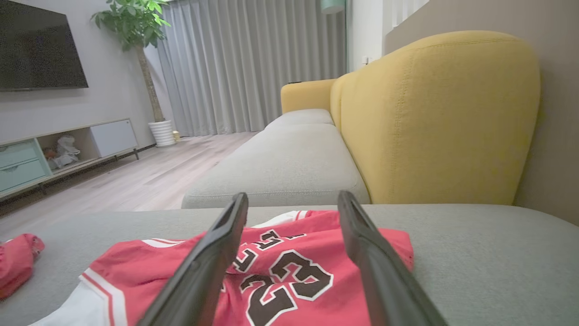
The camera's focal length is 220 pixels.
In camera coordinates, point 195,63 has a depth of 3.60 m.
In camera coordinates, point 158,19 has a depth of 2.87 m.
In camera coordinates, point 355,77 has a depth of 0.99 m.
In camera coordinates, point 197,21 has a depth of 3.37 m.
In camera coordinates, point 101,11 has a depth of 2.49 m.
In camera coordinates, point 503,192 has a depth of 0.48 m.
The depth at point 112,65 is 2.73 m.
Taking depth into account, point 112,65 and point 355,77 are 3.22 m apart.
